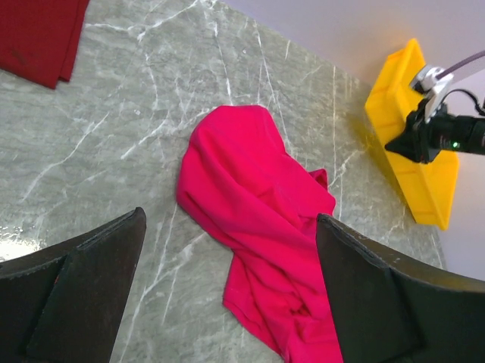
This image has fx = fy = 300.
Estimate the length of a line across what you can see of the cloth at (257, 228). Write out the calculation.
True size: about 31.4 cm
Endpoints: (252, 106), (262, 340)
Apparent size = sqrt((262 - 252)^2 + (340 - 106)^2) = 234 px
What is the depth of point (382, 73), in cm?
61.9
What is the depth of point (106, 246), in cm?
10.8
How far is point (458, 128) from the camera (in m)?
0.456
